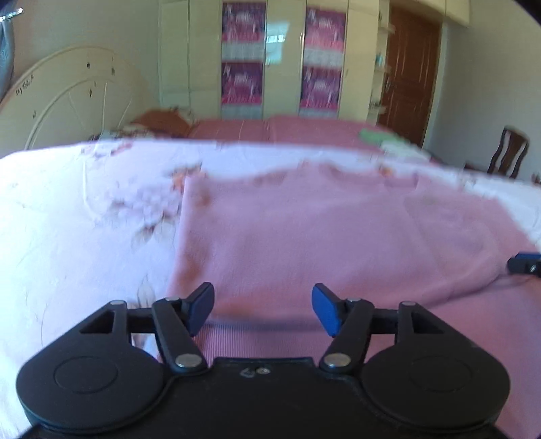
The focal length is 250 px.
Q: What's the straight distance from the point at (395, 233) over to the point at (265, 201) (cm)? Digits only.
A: 13.8
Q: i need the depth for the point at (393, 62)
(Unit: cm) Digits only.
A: 216.0
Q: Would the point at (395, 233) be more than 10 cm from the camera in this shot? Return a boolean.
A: True
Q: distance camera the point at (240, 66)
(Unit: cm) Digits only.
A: 189.7
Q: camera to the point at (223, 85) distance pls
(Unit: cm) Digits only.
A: 199.6
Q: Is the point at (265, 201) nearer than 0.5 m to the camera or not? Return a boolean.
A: True
